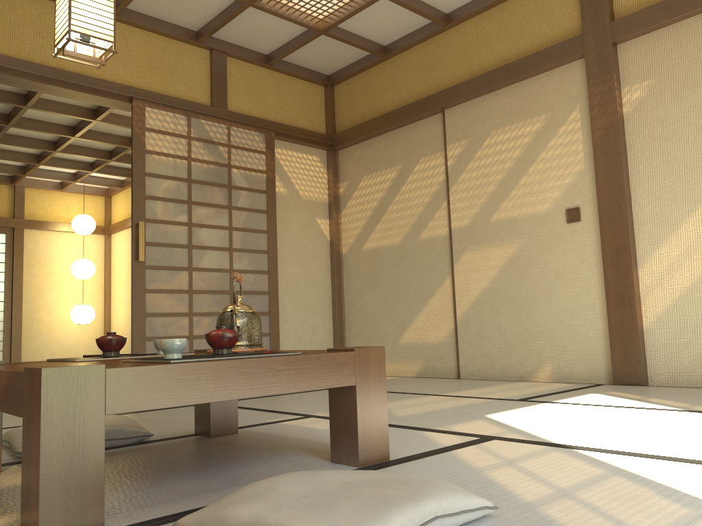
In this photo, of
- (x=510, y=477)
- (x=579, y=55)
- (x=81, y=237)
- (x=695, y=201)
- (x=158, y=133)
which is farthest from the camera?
(x=81, y=237)

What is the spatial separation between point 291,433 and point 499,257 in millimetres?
2683

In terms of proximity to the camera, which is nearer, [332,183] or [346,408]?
[346,408]

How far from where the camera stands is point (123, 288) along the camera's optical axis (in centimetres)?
993

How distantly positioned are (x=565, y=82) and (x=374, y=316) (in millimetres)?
2576

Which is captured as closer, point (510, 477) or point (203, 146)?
point (510, 477)

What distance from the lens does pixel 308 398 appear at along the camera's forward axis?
3774mm

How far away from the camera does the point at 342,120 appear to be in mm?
6066

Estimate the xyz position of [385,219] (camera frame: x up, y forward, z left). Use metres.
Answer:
(0.40, 5.60, -0.32)

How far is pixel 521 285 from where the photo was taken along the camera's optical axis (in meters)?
4.49

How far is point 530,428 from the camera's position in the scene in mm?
2354

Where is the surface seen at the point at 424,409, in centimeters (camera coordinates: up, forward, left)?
(-73, 301, -37)

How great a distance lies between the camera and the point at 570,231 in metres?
4.22

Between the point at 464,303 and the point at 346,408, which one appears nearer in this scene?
the point at 346,408

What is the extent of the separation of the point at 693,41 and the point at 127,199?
8522mm

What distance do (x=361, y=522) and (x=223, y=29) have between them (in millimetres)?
4894

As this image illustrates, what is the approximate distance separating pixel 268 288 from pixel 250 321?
314cm

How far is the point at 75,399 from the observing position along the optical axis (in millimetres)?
1278

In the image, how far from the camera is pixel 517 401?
126 inches

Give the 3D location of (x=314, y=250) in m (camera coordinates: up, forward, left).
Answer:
(0.12, 5.86, 0.35)

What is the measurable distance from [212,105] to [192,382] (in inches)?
165

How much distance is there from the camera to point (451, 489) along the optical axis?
1.25 meters

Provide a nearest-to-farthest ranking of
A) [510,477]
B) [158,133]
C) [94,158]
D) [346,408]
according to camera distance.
[510,477] → [346,408] → [158,133] → [94,158]
